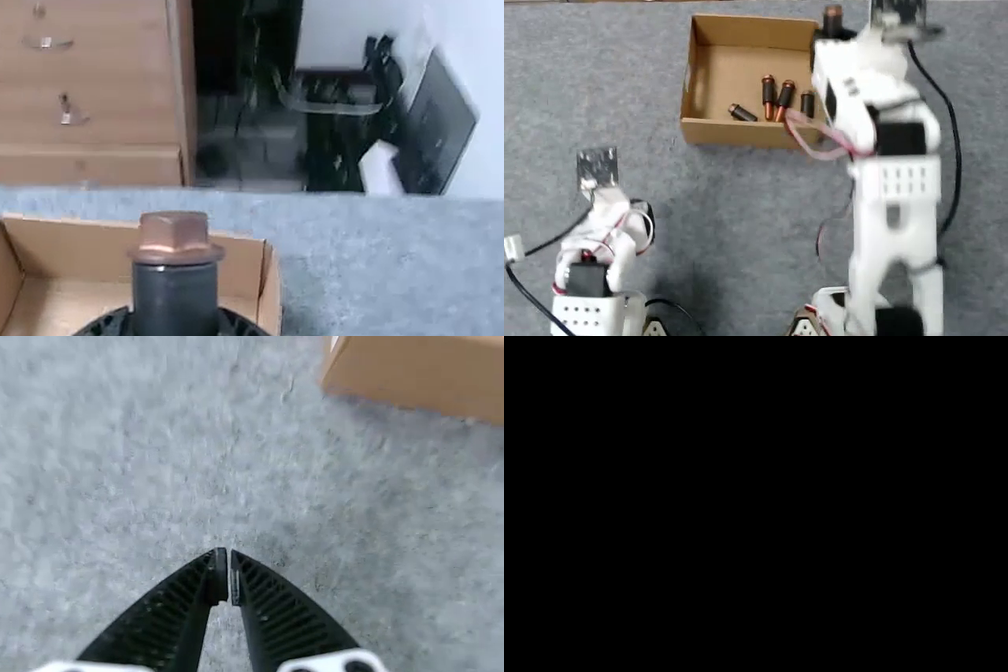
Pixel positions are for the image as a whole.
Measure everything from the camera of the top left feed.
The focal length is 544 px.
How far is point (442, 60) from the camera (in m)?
1.023
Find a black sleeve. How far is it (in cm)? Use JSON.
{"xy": [175, 303], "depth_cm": 11.8}
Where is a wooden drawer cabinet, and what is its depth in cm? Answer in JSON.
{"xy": [48, 59], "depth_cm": 100.2}
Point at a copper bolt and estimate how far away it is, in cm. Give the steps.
Position in the image: (175, 235)
Edges: (138, 238), (209, 238)
Size in pixels = 209 - 138 = 71 px
Real size ≈ 1.6 cm
Depth = focal length × real size / size in pixels = 544 × 1.6 / 71 = 12.3 cm
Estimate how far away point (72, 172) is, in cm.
118.6
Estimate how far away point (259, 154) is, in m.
1.380
